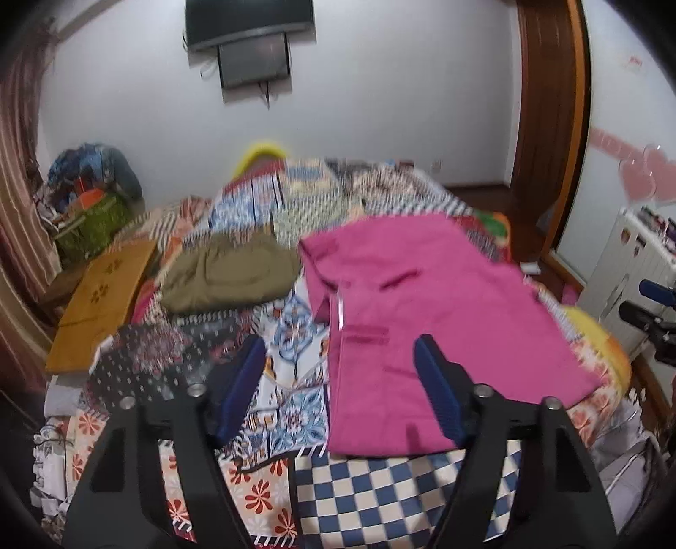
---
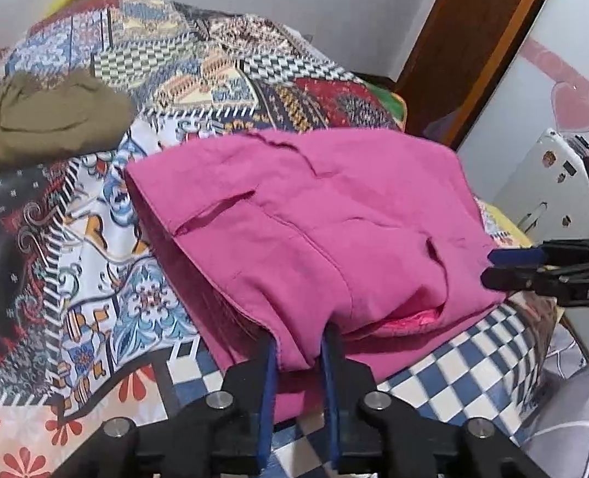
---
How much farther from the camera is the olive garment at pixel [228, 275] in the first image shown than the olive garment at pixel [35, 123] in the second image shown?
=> 6.0 inches
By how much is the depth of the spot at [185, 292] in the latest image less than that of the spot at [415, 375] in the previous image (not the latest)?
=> 1.6 inches
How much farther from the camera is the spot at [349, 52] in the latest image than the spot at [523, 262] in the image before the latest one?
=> 31.1 inches
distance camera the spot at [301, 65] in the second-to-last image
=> 45.3 inches
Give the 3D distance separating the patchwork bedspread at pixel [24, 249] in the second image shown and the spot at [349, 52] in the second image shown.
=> 89.8 inches
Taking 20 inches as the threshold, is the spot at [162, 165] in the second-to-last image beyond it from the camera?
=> yes
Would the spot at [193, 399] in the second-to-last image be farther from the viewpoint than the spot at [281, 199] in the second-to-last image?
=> no
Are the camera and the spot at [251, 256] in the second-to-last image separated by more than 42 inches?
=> no
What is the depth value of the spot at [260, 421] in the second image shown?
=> 2.9 inches
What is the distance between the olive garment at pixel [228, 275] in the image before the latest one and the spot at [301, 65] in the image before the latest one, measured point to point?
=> 55.5 inches
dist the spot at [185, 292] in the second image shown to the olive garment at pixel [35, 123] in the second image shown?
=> 12.0 inches
